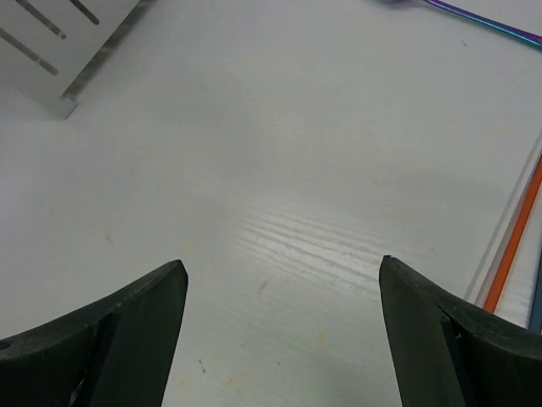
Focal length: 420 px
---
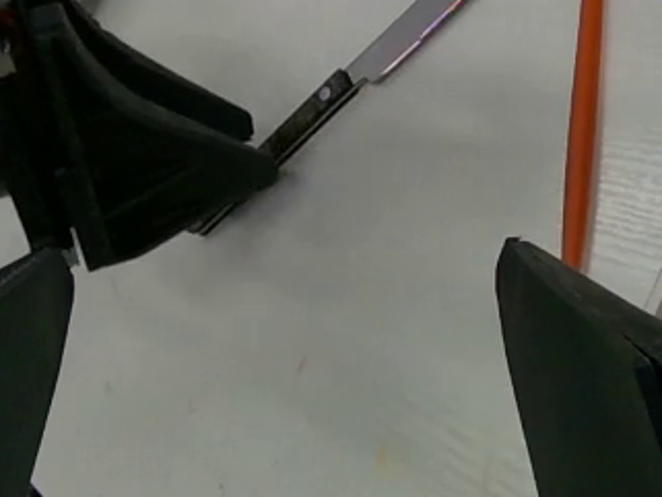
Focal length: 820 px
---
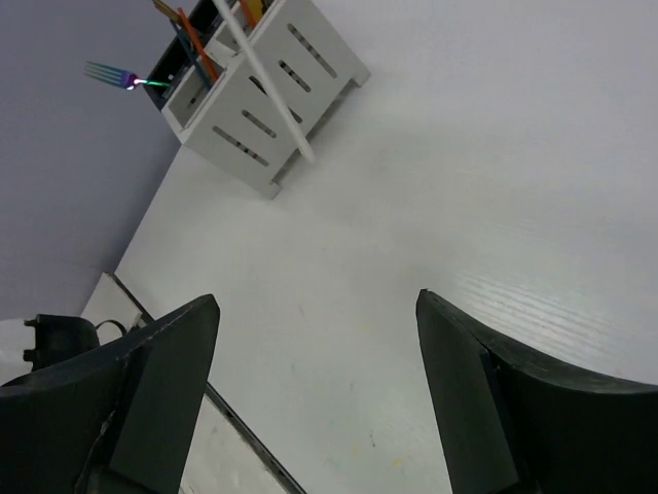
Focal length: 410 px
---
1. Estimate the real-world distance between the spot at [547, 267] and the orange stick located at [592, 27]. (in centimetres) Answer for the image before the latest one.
~17.4cm
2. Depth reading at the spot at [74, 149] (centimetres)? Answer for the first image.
~41.1cm
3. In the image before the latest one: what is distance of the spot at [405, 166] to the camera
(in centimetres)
~32.3cm
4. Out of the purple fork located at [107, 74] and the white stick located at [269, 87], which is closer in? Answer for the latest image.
the white stick
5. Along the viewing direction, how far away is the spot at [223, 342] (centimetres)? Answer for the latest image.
~45.3cm
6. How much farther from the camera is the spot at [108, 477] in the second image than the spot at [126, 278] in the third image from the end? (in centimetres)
8.9cm
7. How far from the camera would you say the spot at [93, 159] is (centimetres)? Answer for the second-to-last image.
~28.8cm
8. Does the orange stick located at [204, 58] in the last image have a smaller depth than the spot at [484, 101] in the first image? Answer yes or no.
no
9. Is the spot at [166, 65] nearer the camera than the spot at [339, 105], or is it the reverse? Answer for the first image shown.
the spot at [339, 105]
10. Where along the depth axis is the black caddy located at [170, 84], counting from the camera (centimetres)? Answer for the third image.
~47.6cm
